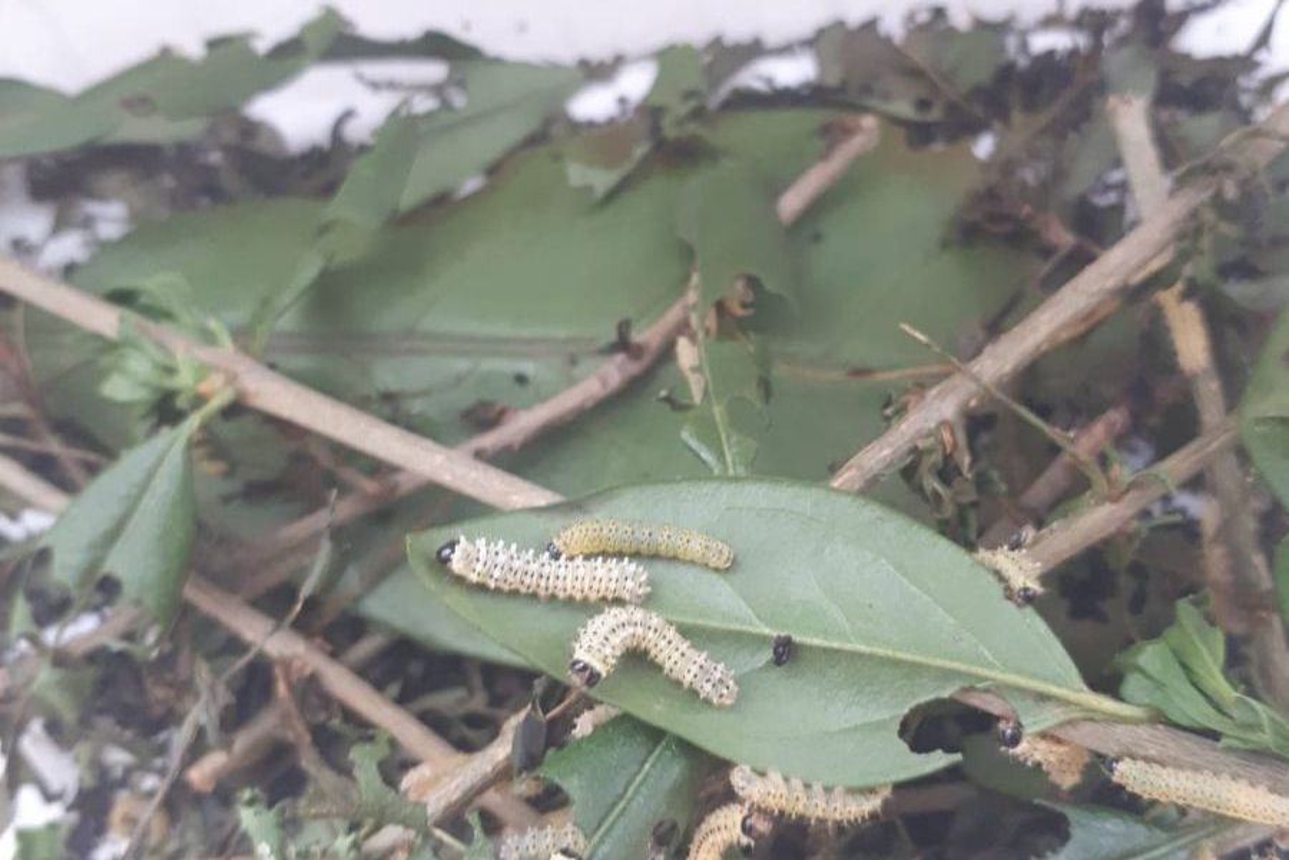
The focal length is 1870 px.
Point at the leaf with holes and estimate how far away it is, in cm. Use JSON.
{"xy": [815, 595], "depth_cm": 18.4}
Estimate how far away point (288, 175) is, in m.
0.270
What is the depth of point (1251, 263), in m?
0.238
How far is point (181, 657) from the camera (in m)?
0.234
